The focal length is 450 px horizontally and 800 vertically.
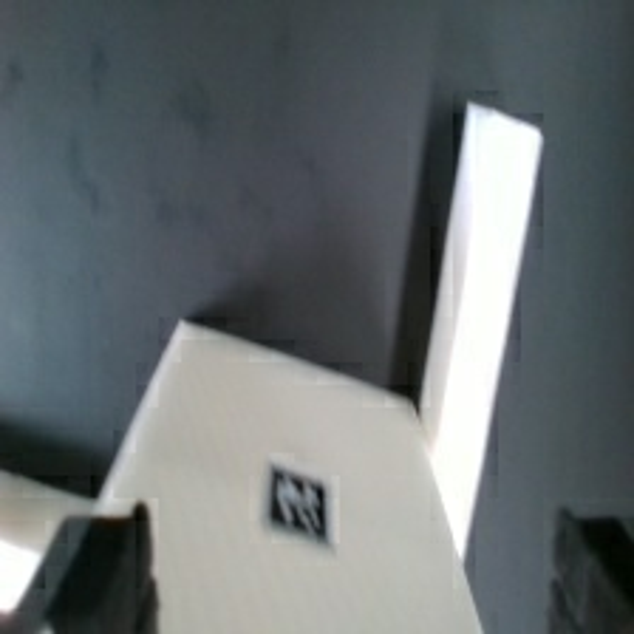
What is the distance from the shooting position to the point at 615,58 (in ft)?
0.68

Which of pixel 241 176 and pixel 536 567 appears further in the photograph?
pixel 536 567

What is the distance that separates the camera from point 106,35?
0.655 feet

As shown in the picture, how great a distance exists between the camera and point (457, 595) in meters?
0.14

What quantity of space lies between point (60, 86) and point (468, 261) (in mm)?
187

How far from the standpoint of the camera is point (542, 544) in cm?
25.0

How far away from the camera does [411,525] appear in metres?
0.16

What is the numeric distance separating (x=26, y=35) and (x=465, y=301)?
205mm

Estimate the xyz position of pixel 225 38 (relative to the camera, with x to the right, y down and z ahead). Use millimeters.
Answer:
(-43, -69, 201)

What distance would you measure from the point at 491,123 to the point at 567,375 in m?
0.10

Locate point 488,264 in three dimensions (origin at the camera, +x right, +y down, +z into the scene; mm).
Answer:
(71, -11, 191)

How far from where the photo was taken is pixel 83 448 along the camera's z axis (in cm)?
23.2

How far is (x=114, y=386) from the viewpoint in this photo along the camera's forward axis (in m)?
0.23

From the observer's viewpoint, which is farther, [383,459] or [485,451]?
[485,451]

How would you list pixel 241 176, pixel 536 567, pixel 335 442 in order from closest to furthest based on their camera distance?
1. pixel 335 442
2. pixel 241 176
3. pixel 536 567

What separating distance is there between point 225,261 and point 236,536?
0.336 ft

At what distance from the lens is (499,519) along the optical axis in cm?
24.7

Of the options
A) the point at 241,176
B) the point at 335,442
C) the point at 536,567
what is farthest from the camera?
the point at 536,567

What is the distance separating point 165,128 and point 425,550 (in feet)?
0.50

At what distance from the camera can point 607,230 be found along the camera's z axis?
22.2 cm

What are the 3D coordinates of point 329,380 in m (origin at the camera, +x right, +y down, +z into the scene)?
(0.004, 0.019, 0.220)

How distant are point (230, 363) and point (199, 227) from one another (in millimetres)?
42
